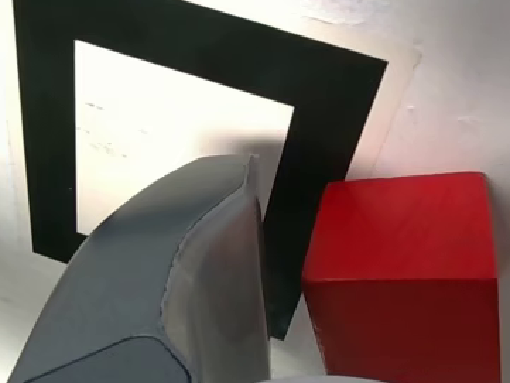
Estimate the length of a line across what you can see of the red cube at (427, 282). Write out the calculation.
Physical span ≈ 3.9 cm
Edge pixels: (304, 289), (497, 279)
Apparent span = √((497 - 304)² + (289 - 279)²) = 193 px
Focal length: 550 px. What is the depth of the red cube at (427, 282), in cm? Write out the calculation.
Depth = focal length · physical span / apparent span = 550 · 3.9 / 193 = 11.1 cm
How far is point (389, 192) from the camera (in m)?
0.14
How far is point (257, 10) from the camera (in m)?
0.13
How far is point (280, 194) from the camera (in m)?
0.16
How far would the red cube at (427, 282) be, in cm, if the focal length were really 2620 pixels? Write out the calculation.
Depth = focal length · physical span / apparent span = 2620 · 3.9 / 193 = 52.9 cm
